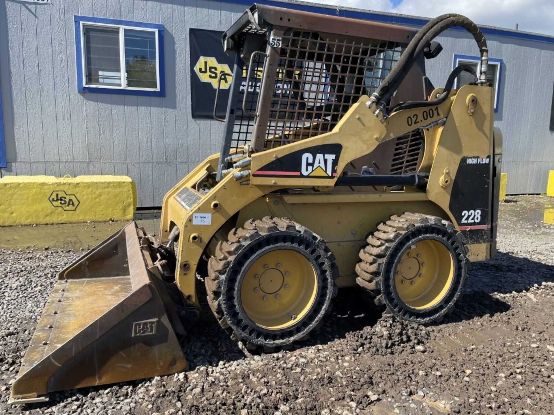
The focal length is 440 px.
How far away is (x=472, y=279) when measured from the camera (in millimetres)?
5027

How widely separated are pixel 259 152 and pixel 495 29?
10.4m

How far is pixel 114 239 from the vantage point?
415 cm

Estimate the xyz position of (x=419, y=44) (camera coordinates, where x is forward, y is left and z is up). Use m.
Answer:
(3.49, -1.13, 1.29)

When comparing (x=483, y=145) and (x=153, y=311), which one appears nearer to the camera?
(x=153, y=311)

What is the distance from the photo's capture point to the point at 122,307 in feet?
8.98

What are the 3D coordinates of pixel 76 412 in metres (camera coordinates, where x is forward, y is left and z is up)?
(2.55, 1.17, -1.19)

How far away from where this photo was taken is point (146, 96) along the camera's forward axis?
28.0 ft

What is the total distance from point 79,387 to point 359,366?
1.84 meters

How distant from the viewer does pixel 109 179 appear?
7746 mm

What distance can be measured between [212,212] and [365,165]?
163 cm

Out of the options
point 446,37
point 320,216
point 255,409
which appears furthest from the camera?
point 446,37

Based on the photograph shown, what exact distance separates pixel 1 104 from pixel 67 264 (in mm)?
4237

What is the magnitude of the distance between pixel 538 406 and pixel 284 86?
9.10 feet

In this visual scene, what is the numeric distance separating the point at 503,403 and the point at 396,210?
1697 millimetres

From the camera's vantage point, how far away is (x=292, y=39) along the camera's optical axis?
11.2 feet

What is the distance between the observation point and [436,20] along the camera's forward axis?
3.64 meters

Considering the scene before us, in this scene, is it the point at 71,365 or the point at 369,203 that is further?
the point at 369,203

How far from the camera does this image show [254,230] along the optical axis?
3.17 m

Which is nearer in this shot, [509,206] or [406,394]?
[406,394]

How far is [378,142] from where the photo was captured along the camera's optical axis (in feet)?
11.5

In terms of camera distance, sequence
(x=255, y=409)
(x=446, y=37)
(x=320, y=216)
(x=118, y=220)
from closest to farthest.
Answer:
(x=255, y=409)
(x=320, y=216)
(x=118, y=220)
(x=446, y=37)

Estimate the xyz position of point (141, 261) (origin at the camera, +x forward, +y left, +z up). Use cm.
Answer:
(337, 104, -42)
